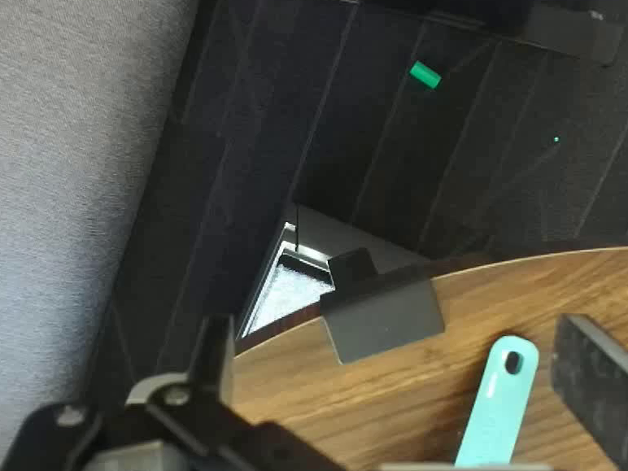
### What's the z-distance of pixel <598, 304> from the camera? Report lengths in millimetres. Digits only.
275

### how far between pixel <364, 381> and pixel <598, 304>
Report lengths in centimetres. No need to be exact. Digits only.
11

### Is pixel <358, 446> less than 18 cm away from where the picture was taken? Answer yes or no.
no

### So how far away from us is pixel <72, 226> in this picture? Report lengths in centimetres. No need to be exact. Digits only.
67

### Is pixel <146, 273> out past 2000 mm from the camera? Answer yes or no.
no

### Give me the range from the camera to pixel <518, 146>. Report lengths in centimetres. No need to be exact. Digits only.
105

